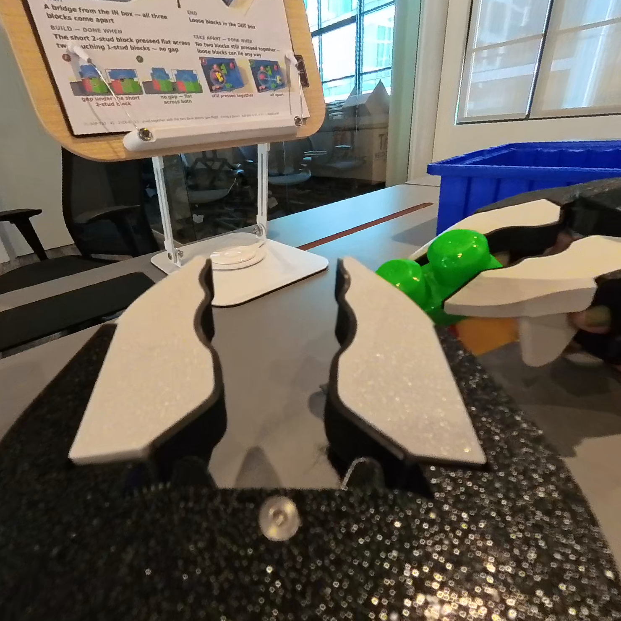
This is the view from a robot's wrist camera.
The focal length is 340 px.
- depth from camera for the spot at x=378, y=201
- approximately 719 millimetres
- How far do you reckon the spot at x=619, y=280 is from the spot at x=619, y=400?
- approximately 116 millimetres
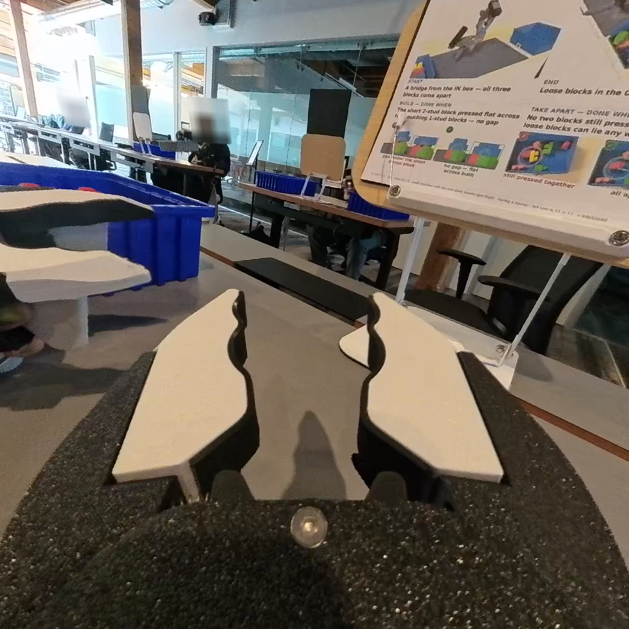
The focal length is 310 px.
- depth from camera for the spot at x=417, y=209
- approximately 333 millimetres
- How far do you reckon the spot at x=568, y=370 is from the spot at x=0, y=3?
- approximately 7942 millimetres
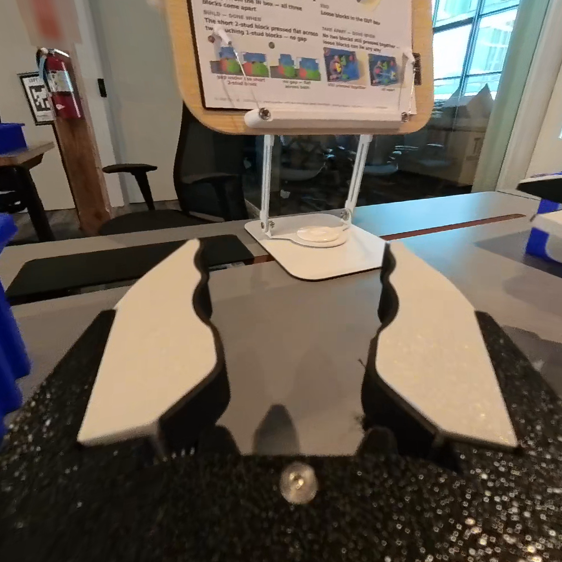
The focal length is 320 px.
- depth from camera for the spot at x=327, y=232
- approximately 458 millimetres
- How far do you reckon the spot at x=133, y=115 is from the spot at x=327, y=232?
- approximately 3493 millimetres
